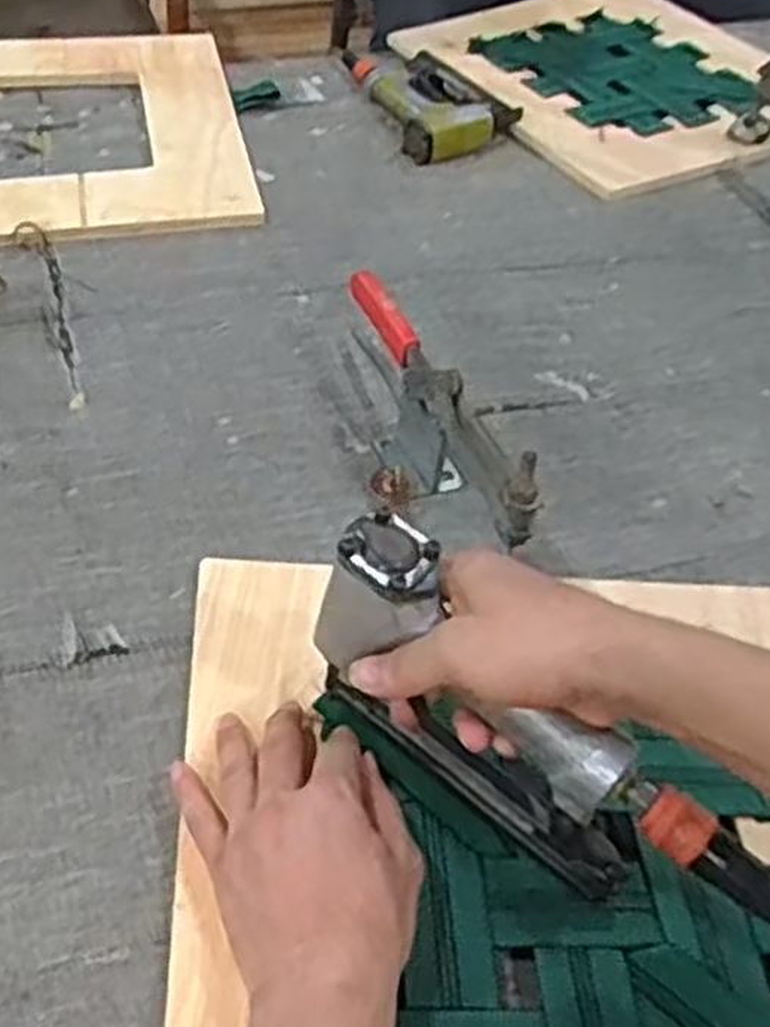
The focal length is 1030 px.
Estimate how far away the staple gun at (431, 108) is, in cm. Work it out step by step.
Edges: (342, 54), (500, 136)
True size ≈ 20.6 cm
Apparent size = √((500 − 342)² + (136 − 54)²) = 178 px
Depth = focal length × true size / apparent size = 1030 × 20.6 / 178 = 119.2 cm
